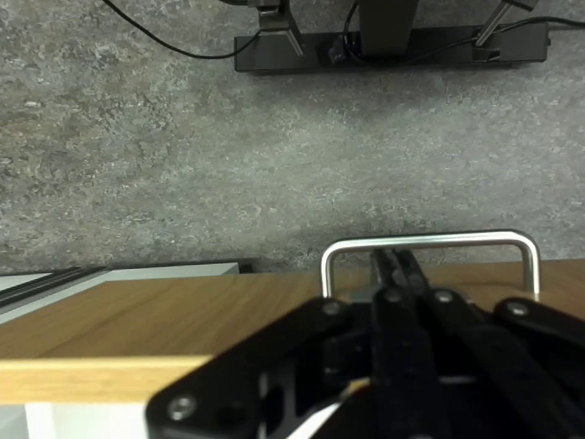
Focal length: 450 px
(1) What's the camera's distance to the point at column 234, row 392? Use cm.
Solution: About 9.1 centimetres.
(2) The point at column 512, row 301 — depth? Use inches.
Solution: 4.8 inches, roughly.
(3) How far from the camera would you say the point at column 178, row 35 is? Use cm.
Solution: Roughly 103.1 centimetres.
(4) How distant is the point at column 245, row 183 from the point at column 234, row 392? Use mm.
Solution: Just about 952 millimetres.
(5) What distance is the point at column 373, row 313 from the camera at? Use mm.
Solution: Around 119 millimetres.
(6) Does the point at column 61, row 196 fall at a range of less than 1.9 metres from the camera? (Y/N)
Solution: Y.
